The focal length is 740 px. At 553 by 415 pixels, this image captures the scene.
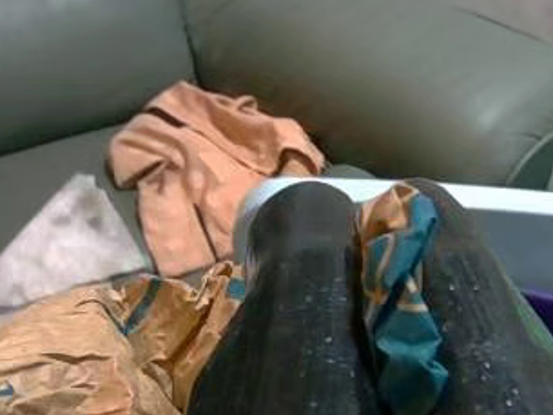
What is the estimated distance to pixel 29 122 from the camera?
91.9cm

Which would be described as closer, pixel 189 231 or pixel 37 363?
pixel 37 363

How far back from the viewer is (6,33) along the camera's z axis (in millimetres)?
896

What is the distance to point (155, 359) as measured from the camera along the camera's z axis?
123 millimetres

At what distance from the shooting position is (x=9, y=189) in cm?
85.6

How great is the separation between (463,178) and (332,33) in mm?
257

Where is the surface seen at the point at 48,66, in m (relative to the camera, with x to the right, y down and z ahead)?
(-0.283, -0.176, 0.915)

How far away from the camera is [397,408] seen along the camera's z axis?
62 mm

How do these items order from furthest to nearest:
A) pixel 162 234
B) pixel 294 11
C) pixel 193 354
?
pixel 294 11, pixel 162 234, pixel 193 354

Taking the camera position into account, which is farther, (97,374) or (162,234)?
(162,234)

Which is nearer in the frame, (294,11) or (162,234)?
(162,234)

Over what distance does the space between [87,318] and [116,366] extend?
0.053 ft

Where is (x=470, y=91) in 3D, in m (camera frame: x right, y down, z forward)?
(0.215, -0.129, 0.802)

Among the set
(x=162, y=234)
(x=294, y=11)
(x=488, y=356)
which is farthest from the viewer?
(x=294, y=11)

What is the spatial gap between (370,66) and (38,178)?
41.0 cm

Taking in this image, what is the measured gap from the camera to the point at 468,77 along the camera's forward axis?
81.5 cm

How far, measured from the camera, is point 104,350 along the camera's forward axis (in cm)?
12.9

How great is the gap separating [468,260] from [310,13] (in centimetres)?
89.9

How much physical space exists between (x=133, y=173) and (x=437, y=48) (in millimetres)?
380

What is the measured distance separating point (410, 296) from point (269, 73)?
0.90 metres

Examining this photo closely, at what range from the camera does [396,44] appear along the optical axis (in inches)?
33.92

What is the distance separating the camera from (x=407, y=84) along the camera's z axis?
0.83 meters

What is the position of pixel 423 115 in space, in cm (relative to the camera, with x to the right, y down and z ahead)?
(16.4, -10.3, 81.0)
